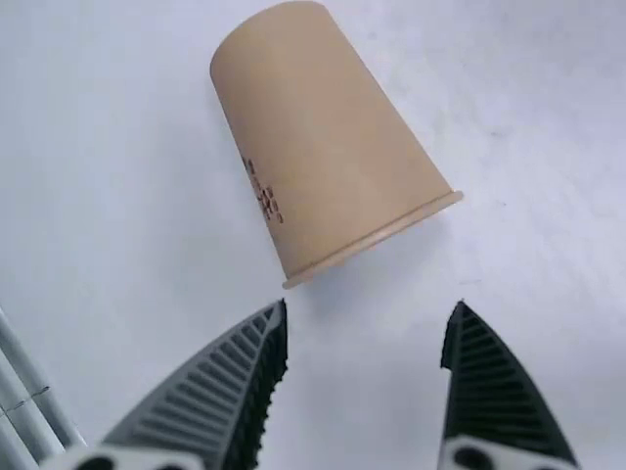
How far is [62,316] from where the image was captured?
359mm

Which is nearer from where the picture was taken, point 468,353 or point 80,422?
point 468,353

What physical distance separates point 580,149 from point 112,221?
0.876 ft

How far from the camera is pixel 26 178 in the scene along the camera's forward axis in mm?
324

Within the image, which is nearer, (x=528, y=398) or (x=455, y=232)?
(x=528, y=398)

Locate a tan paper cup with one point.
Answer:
(323, 137)

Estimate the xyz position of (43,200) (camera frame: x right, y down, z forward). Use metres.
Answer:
(-0.196, -0.026, 0.323)

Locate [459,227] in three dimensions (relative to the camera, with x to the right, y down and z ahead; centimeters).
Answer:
(6.3, -0.4, 19.2)

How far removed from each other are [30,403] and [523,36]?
46.9 cm

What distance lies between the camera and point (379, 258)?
0.700ft

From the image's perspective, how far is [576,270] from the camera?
176 mm

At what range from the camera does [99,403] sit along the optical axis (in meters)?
0.37

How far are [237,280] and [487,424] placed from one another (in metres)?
0.19

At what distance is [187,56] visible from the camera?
231 millimetres

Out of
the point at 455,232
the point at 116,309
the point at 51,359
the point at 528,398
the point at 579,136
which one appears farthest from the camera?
the point at 51,359

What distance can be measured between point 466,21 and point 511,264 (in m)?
0.10

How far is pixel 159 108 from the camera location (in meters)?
0.25

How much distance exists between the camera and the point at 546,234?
6.98 inches
